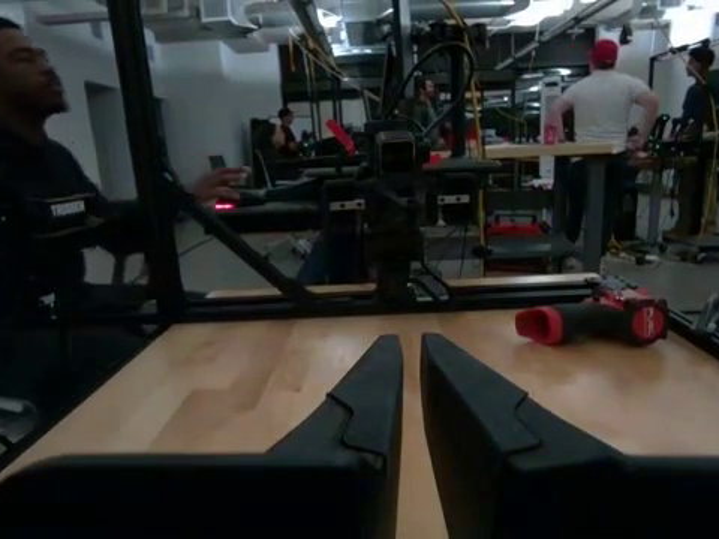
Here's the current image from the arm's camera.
How much distance lies between the spot at pixel <123, 434> and the spot at pixel <466, 443>, point to point? I need it in cm.
48 centimetres
How much distance lies between the spot at pixel <247, 111> and the spot at pixel <602, 434>, point to point? I need it in cm.
543 centimetres
How much distance lies between the spot at pixel <234, 324> and the spot at pixel <110, 318>, point to point? I need it in cm.
21 centimetres
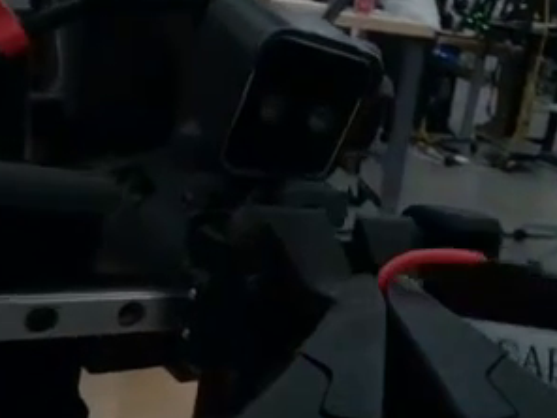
How much distance lies between the spot at pixel <194, 302> and the spot at pixel <145, 219>, point to point? I need it in cm.
5 centimetres
How much distance lies between the spot at pixel <189, 128> and the spot at pixel <510, 151>, point to point? I need it in cm.
402 centimetres
How much distance lies between the spot at pixel <465, 337> and the spot at pixel <318, 343>, point to point? I need it in cm.
2 centimetres
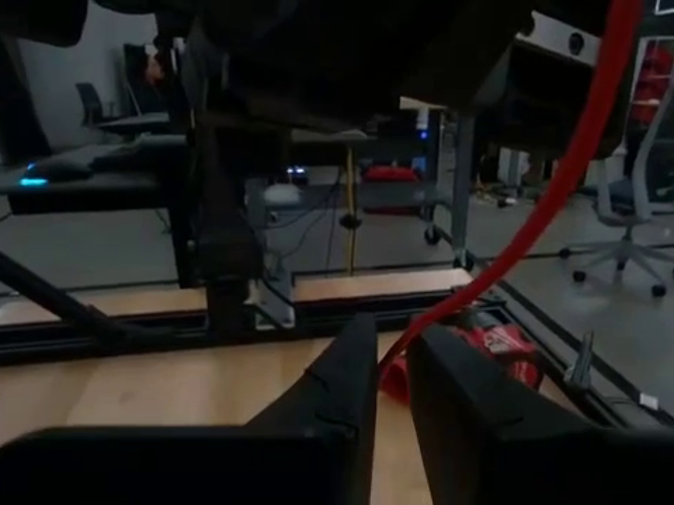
How much distance lies between the spot at pixel <466, 328> and the spot at pixel <605, 215>, point to point? I need it in cm.
224 centimetres
How much distance lies between the spot at pixel <34, 422> and the spot at pixel <457, 382>, point to point? I need it in cm.
52 centimetres
How much distance lies between the spot at pixel <369, 220> and the spot at pixel <3, 87>, point to point? I need it in cm.
424 centimetres
